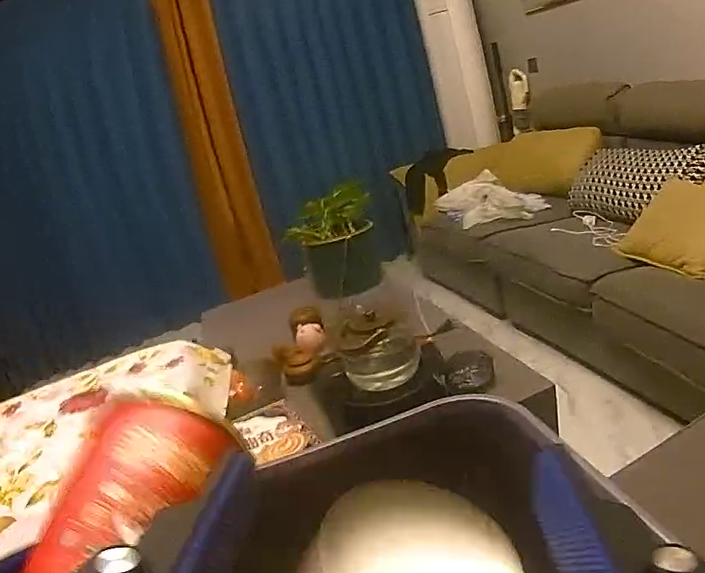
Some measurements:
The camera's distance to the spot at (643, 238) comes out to 1.4 metres.
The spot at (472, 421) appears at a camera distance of 0.3 metres.
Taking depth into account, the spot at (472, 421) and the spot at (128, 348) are 3.1 metres apart.
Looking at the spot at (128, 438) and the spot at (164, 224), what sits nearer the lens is the spot at (128, 438).
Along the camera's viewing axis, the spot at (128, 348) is 3.0 metres out.
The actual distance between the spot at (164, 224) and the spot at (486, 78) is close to 2.1 metres.
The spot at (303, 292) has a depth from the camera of 1.9 metres.
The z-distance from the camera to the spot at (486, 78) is 3.0 metres.
